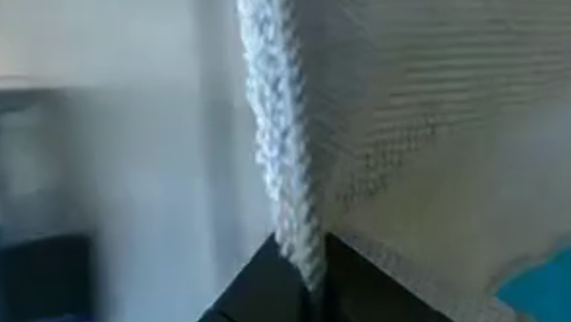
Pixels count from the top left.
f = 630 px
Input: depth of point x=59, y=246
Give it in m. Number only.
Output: 2.84
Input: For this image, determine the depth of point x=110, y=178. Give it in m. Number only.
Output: 2.66
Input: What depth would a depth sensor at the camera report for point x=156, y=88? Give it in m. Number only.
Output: 2.37
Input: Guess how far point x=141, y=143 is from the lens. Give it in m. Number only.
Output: 2.47
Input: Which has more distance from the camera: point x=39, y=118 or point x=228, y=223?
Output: point x=39, y=118
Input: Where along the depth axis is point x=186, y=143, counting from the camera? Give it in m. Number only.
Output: 2.27
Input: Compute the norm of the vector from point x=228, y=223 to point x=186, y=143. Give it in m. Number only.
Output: 0.35
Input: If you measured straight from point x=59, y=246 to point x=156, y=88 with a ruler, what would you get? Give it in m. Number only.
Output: 0.98
